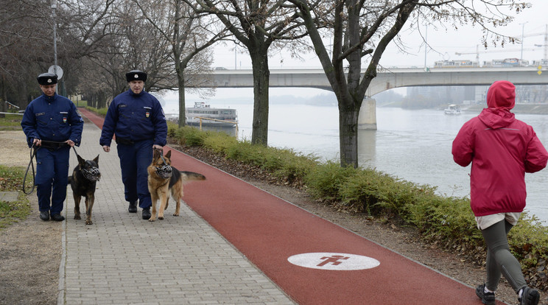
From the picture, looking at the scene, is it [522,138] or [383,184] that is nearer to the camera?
[522,138]

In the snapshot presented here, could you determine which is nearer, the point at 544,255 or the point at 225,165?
the point at 544,255

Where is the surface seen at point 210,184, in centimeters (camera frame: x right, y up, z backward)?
(-149, -75, -1423)

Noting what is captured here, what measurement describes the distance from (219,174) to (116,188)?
419 centimetres

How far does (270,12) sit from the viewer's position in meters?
16.0

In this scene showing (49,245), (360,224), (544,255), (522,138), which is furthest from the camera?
(360,224)

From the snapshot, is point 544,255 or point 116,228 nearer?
point 544,255

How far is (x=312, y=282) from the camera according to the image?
6.21 meters

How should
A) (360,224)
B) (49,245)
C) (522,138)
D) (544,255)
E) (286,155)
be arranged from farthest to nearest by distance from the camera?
(286,155), (360,224), (49,245), (544,255), (522,138)

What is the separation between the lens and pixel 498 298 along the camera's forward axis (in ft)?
19.4

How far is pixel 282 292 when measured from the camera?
575 cm

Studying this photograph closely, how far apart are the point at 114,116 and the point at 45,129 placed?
3.23ft

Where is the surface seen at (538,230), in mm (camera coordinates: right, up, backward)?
(3090, -918, -7137)

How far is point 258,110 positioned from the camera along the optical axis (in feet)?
66.2

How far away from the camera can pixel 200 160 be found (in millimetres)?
21125

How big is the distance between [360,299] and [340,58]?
757cm

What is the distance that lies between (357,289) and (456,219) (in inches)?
100.0

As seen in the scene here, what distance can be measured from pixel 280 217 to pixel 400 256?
2.93m

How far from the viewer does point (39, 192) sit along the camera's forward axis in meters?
8.76

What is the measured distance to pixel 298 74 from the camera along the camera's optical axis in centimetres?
6881

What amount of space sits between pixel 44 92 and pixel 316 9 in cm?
724

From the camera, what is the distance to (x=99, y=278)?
6.04 m

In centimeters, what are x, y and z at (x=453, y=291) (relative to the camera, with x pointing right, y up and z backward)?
(178, -138, -605)
